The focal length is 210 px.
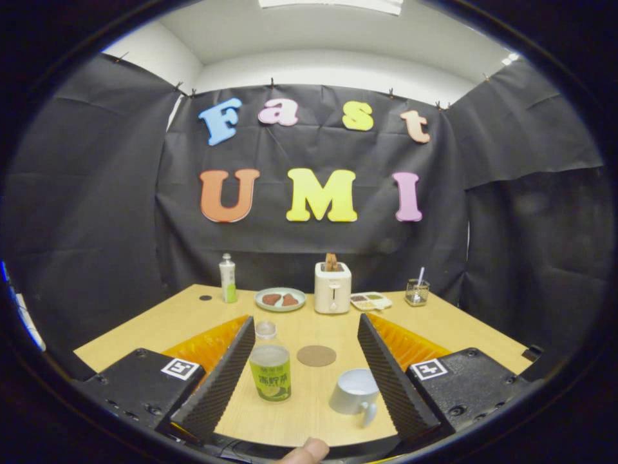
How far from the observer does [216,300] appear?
2.389ft

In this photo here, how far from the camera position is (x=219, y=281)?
0.95 meters

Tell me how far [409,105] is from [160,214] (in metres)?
1.74

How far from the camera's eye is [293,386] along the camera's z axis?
274 millimetres

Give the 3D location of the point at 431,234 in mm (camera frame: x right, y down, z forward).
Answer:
(671, 15, 996)

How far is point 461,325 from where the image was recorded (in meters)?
0.46

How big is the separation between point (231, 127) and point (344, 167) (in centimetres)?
70.8

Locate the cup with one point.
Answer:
(355, 393)

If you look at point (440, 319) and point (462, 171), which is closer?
point (440, 319)

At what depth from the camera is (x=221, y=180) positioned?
3.187ft

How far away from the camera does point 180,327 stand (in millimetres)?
446

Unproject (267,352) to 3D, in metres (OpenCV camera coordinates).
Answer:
(-0.055, 0.182, 0.226)

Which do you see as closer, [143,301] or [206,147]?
[143,301]

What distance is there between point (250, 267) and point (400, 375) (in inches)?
37.56

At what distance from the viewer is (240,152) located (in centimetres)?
99.3

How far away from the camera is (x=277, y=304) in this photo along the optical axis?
71.8cm

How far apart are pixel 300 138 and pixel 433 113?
3.286 feet

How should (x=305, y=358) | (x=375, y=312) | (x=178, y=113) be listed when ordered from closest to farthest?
(x=305, y=358) < (x=375, y=312) < (x=178, y=113)
